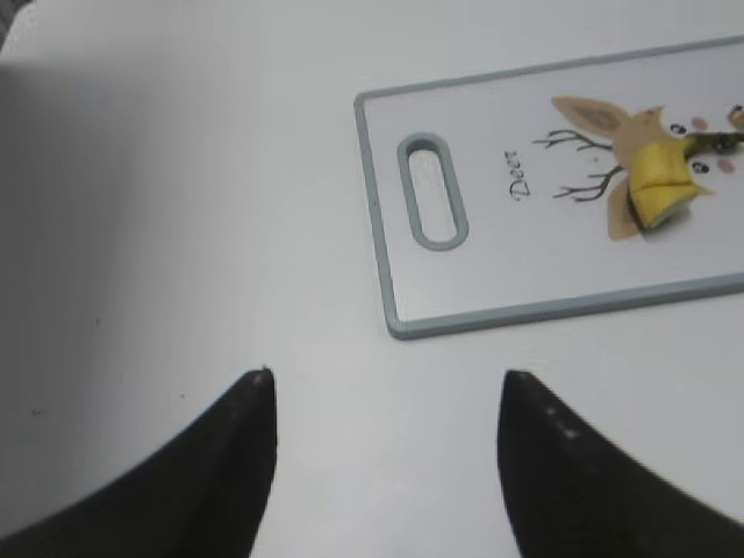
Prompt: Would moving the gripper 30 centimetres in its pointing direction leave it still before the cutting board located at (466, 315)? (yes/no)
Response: no

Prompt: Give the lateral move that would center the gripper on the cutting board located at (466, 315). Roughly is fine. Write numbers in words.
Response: right by five centimetres

